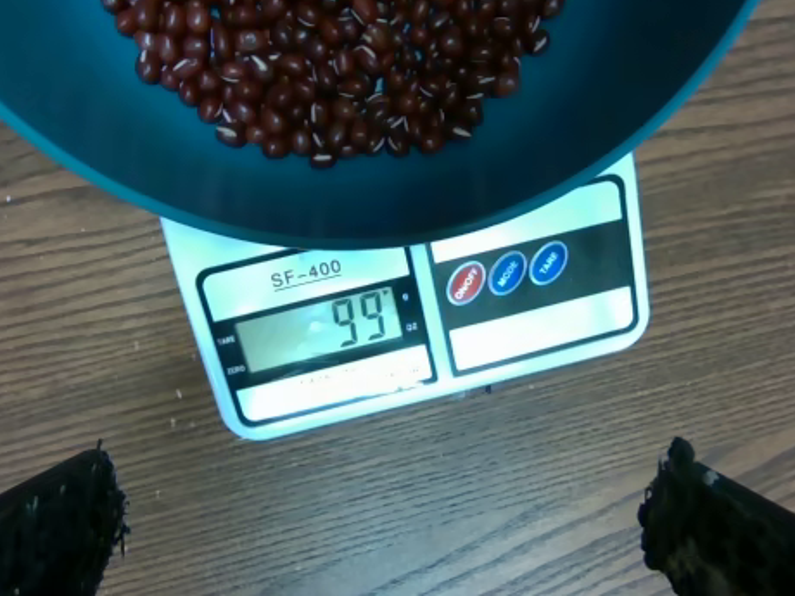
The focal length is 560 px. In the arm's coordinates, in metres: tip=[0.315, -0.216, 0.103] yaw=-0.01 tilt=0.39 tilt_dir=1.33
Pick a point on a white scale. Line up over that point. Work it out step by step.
White scale: at (346, 334)
Spot straight below the gripper: (367, 365)
Offset right in the picture ≈ -0.007 m
Offset up in the picture ≈ 0.011 m
Picture right, in the arm's axes = (cos(yaw), sin(yaw)) = (cos(-0.01), sin(-0.01)) = (1.000, -0.010)
Picture up, in the arm's axes = (-sin(yaw), cos(yaw)) = (0.010, 1.000)
Move = offset right × picture right + offset up × picture up = -0.007 × (1.000, -0.010) + 0.011 × (0.010, 1.000) = (-0.007, 0.011) m
New position = tip + move = (0.315, -0.216) + (-0.007, 0.011) = (0.308, -0.205) m
Length of the move = √((-0.007)² + 0.011²) = 0.013 m
Already lined up (within 0.02 m)? 0.013 < 0.02, so yes
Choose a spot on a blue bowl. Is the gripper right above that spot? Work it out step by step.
Blue bowl: at (19, 31)
Spot straight below the gripper: (367, 365)
Offset right in the picture ≈ -0.073 m
Offset up in the picture ≈ 0.082 m
Picture right, in the arm's axes = (cos(yaw), sin(yaw)) = (cos(-0.01), sin(-0.01)) = (1.000, -0.010)
Picture up, in the arm's axes = (-sin(yaw), cos(yaw)) = (0.010, 1.000)
Move = offset right × picture right + offset up × picture up = -0.073 × (1.000, -0.010) + 0.082 × (0.010, 1.000) = (-0.072, 0.083) m
New position = tip + move = (0.315, -0.216) + (-0.072, 0.083) = (0.243, -0.133) m
Length of the move = √((-0.072)² + 0.083²) = 0.110 m
Lined up (within 0.02 m)? 0.110 ≥ 0.02, so no
